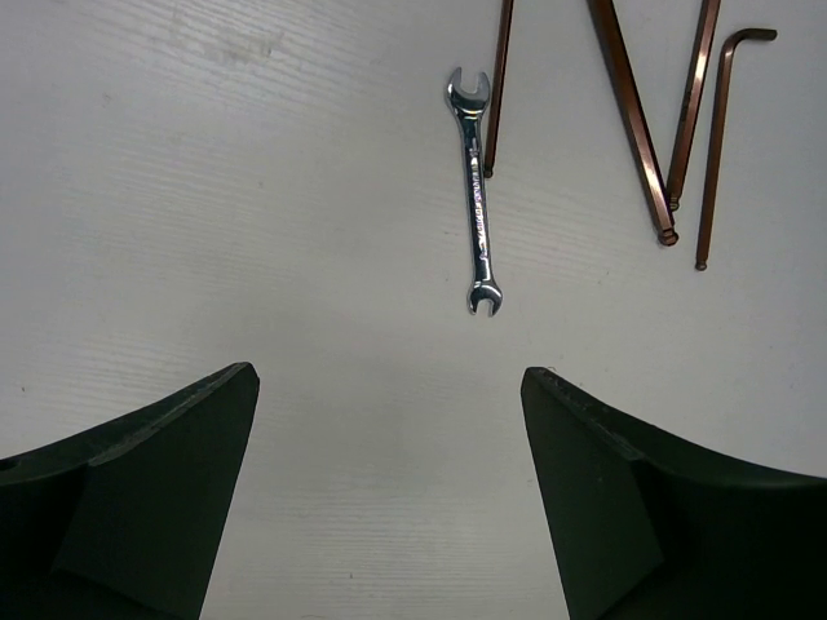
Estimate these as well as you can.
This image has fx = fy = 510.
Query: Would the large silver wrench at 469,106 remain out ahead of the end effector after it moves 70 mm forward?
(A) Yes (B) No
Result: A
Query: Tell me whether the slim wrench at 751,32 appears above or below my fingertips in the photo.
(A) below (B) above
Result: B
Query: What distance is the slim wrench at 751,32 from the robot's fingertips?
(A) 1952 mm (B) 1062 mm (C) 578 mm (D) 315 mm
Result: D
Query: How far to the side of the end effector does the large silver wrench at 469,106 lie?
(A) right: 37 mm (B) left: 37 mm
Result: A
